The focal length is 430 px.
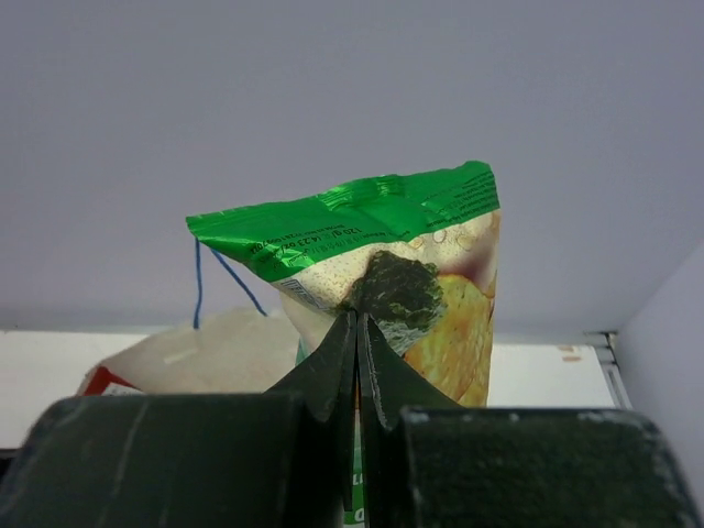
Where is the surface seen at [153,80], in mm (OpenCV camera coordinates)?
(-205, -188, 423)

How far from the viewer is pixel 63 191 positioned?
1.752 ft

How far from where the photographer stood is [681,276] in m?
0.618

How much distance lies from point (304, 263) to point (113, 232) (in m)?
0.549

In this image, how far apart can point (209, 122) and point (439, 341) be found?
38.7cm

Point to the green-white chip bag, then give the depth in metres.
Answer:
(363, 237), 0.158 metres

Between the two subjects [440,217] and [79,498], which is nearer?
[79,498]

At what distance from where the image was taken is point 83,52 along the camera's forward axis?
408 millimetres

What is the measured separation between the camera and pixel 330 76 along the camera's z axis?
41.5 cm

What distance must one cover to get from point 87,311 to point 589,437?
0.863 meters

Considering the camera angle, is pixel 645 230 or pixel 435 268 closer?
pixel 435 268

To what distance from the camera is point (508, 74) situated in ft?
1.344

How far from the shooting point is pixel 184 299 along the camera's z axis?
0.708m

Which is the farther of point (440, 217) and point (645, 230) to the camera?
point (645, 230)

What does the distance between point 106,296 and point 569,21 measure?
2.404 ft

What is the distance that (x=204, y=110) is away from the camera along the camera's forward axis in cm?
44.6

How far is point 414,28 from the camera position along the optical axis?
380 mm

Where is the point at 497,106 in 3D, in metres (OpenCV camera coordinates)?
(0.138, -0.167, 0.435)
